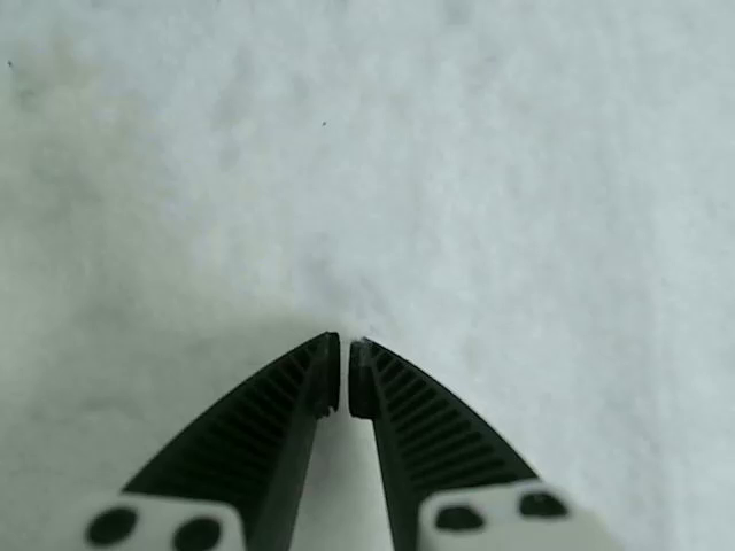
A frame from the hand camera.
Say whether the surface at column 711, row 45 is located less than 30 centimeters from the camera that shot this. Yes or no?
yes
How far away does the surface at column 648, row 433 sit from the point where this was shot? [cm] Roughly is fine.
about 13 centimeters
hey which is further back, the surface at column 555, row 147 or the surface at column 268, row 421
the surface at column 555, row 147
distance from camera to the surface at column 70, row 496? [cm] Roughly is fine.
about 13 centimeters
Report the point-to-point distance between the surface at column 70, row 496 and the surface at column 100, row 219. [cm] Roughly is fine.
about 7 centimeters
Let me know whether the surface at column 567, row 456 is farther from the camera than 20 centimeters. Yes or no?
no
